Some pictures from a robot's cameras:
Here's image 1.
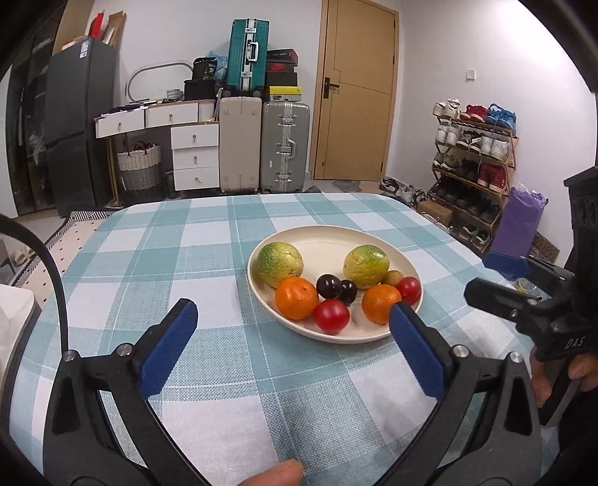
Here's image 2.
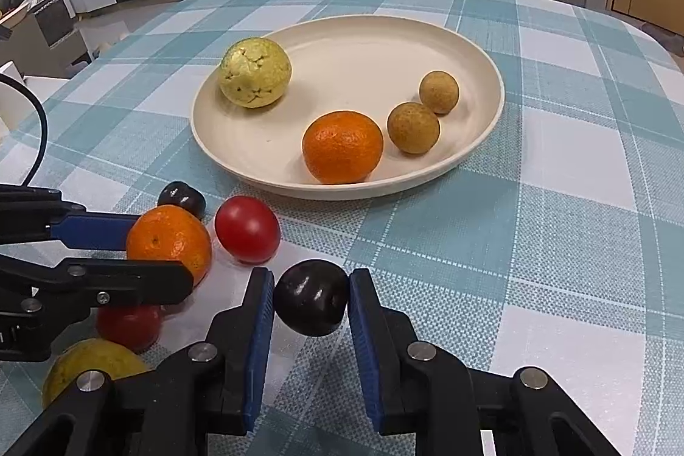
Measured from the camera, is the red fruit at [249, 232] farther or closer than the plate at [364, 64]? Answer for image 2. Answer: Closer
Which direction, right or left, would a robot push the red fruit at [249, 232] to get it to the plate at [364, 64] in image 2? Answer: Right
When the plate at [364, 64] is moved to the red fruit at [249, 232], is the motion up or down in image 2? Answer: Down
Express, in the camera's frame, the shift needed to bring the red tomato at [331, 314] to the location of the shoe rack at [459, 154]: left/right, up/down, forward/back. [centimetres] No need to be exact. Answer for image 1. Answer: 155 cm to the right; 83 cm up; 144 cm forward
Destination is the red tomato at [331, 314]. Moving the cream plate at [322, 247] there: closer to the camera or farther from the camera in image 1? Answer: Closer
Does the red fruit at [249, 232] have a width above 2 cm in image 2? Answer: Yes
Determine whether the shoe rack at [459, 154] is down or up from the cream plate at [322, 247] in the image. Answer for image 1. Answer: Up
